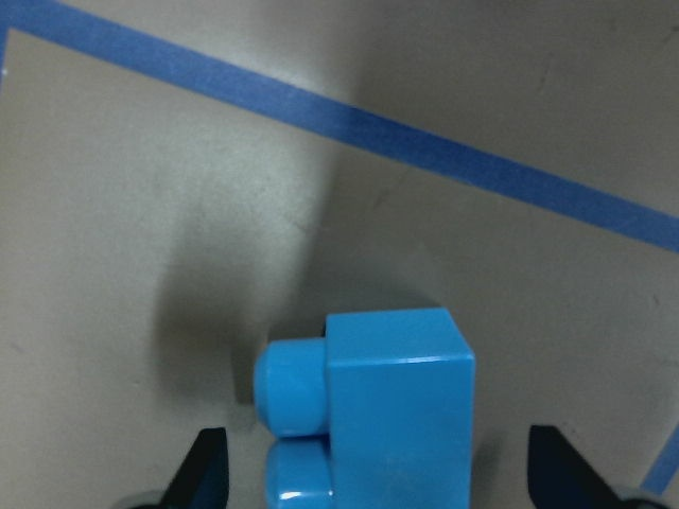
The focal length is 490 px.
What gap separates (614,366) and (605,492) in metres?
0.062

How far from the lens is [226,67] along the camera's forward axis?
12.7 cm

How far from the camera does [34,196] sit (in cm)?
13.5

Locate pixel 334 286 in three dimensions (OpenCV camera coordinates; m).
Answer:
(-0.002, 0.009, 0.148)

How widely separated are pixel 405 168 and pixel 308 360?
2.33 inches

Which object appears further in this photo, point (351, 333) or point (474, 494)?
point (474, 494)

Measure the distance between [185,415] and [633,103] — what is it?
163mm

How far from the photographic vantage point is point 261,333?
0.496ft

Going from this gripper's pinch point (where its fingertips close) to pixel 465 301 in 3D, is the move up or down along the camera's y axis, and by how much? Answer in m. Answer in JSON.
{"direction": "up", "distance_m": 0.044}

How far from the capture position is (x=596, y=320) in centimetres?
15.6

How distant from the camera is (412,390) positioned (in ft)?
0.407

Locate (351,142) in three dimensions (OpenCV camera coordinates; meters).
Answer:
(0.003, -0.031, 0.135)

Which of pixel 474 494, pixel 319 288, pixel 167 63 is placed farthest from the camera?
pixel 474 494

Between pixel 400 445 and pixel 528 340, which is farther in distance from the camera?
pixel 528 340

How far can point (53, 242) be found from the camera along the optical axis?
0.457 feet

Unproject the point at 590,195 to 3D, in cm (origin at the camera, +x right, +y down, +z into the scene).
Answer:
(7.2, -1.8, 14.3)

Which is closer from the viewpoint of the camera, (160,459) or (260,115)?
(260,115)

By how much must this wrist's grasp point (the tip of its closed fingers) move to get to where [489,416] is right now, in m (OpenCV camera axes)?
(0.037, -0.004, 0.005)

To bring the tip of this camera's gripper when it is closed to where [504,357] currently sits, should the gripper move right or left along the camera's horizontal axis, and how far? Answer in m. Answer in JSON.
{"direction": "right", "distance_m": 0.040}

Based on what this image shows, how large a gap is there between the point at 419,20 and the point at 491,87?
26 mm

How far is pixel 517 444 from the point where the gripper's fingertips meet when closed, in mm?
49

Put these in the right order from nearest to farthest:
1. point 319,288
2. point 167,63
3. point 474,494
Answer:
point 167,63
point 319,288
point 474,494

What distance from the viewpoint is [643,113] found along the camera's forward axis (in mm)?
137

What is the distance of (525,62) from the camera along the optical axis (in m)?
0.131

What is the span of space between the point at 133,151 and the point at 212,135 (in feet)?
0.072

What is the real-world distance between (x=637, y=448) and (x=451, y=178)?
0.120 m

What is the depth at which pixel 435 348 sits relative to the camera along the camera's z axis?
4.96 inches
